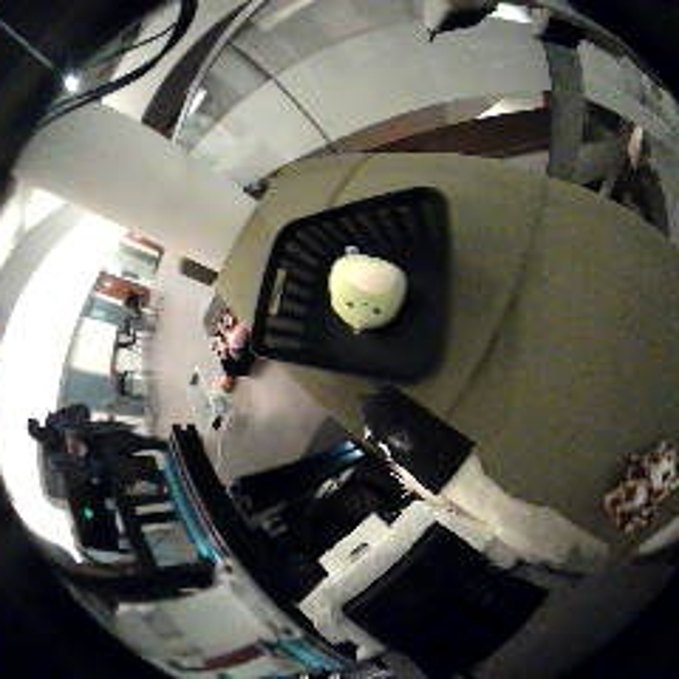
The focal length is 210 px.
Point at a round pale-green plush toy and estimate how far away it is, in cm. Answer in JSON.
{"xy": [366, 284], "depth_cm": 33.4}
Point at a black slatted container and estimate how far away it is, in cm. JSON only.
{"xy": [400, 227], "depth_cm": 38.9}
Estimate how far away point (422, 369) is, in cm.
36.7
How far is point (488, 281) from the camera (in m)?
0.35
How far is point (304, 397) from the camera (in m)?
1.07
